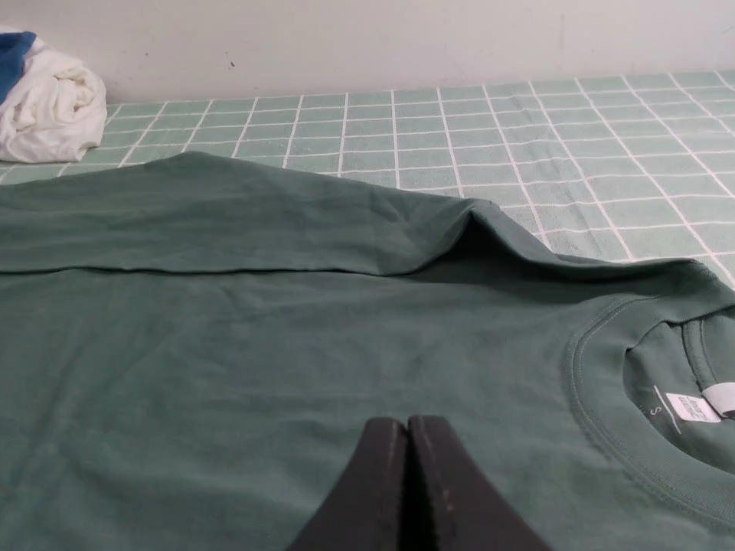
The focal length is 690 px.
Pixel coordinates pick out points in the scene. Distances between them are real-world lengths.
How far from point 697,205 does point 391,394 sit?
0.279 metres

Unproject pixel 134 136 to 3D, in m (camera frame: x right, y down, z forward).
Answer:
(-0.220, -0.132, 0.668)

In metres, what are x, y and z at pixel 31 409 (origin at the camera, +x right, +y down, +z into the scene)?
(-0.166, 0.066, 0.348)

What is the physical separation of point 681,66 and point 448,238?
45.6cm

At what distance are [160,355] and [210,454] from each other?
8.3cm

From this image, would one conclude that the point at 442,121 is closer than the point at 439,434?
No

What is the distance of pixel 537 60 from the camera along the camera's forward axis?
0.726 m

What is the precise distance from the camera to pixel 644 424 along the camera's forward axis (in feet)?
1.014

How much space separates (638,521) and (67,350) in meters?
0.299

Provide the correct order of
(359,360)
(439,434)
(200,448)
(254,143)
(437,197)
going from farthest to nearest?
(254,143), (437,197), (359,360), (200,448), (439,434)

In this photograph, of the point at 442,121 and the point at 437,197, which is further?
the point at 442,121

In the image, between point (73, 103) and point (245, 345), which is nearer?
point (245, 345)

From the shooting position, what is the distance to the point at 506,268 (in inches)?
16.71

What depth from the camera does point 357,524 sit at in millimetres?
81

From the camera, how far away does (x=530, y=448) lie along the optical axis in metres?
0.304

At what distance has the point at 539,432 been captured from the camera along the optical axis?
31.1cm

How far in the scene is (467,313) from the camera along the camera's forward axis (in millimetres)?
391

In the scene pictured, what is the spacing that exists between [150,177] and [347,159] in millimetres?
162

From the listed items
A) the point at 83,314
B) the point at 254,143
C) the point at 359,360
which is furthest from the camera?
the point at 254,143

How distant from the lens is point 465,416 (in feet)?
1.063

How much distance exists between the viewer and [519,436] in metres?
0.311

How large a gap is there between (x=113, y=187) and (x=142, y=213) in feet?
0.226

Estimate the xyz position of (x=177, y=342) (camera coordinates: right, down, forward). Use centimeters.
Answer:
(-10.5, 3.7, 38.5)
